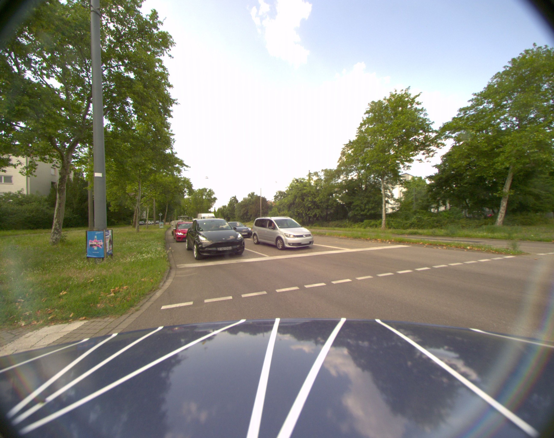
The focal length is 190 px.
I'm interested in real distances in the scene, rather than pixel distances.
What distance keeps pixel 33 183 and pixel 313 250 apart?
48853mm

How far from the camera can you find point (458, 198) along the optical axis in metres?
27.7

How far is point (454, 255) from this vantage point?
7919 mm

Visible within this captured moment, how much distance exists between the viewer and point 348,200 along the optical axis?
2625cm

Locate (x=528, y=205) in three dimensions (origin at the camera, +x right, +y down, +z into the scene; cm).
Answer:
(2916, -180, 2268)

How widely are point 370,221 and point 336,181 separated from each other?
7.00 m

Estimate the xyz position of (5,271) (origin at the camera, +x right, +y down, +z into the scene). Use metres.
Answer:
(-8.18, 1.51, 5.83)

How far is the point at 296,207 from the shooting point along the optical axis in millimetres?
33597

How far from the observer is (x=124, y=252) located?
355 inches

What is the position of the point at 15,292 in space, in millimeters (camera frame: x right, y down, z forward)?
(-5670, 1538, 4202)

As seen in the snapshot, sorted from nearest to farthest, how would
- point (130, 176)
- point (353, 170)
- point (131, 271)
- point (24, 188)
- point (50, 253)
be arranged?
point (131, 271) < point (50, 253) < point (130, 176) < point (353, 170) < point (24, 188)

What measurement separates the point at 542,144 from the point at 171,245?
24969mm

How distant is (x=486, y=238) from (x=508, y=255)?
832cm

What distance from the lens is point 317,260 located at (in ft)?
24.9

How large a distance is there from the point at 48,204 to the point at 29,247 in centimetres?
3167

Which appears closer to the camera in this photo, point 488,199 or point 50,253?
point 50,253

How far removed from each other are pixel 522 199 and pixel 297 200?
1046 inches

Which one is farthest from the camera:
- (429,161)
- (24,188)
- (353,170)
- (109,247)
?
(24,188)

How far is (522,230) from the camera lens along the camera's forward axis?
17824mm

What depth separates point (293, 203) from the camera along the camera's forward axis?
33639 mm

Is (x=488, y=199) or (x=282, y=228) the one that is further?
(x=488, y=199)

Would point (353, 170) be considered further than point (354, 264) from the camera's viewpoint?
Yes

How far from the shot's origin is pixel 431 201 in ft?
86.4
